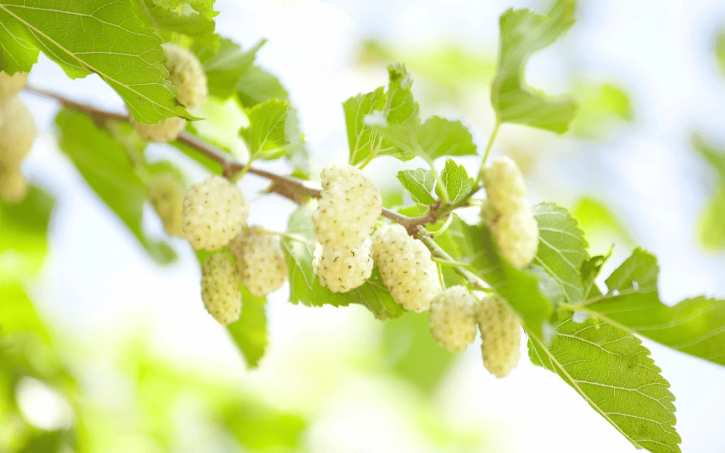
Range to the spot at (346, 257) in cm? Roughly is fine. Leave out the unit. 22
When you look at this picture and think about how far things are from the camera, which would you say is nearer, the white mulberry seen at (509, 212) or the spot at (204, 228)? white mulberry seen at (509, 212)
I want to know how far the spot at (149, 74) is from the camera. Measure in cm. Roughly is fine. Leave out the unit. 23
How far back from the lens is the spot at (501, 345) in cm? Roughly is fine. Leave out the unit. 22
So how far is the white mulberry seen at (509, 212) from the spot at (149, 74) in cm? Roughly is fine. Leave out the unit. 10
